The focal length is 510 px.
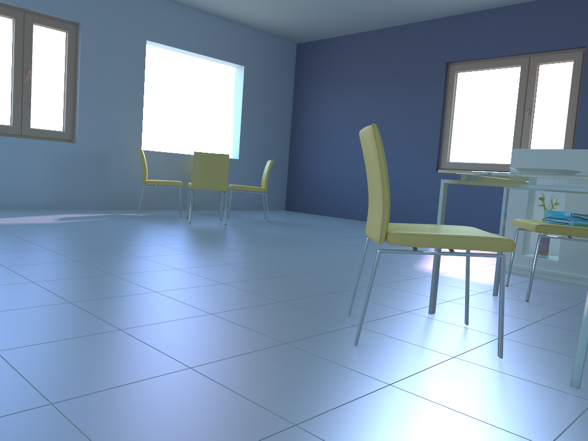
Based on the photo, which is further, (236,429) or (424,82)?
(424,82)

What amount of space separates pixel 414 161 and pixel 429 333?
15.3 ft

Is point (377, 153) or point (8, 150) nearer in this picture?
point (377, 153)

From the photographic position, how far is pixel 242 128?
7.05 meters

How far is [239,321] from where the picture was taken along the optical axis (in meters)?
1.79

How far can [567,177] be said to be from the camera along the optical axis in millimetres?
1693

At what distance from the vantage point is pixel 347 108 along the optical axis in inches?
274

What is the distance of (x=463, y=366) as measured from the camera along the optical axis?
150 cm

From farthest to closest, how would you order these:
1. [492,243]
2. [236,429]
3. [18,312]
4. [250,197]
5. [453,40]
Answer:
[250,197]
[453,40]
[18,312]
[492,243]
[236,429]

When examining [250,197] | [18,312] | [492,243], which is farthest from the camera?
[250,197]

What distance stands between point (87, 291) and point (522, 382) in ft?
5.28

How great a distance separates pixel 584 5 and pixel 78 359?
5491mm

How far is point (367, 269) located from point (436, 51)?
3.95m

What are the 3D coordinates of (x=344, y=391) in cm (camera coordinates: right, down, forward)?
(12, 42, 126)

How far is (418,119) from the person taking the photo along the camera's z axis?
6.19 m

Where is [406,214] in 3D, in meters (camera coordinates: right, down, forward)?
(1.40, -0.07, 6.33)

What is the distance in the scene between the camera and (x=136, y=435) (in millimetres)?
987

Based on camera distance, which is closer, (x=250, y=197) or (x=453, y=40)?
(x=453, y=40)

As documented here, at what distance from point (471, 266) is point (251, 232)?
1.92m

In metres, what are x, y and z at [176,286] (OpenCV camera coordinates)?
(-0.52, 0.29, 2.27)

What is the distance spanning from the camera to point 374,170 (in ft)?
5.29

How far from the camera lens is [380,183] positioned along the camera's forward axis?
62.2 inches

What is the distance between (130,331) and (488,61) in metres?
5.26
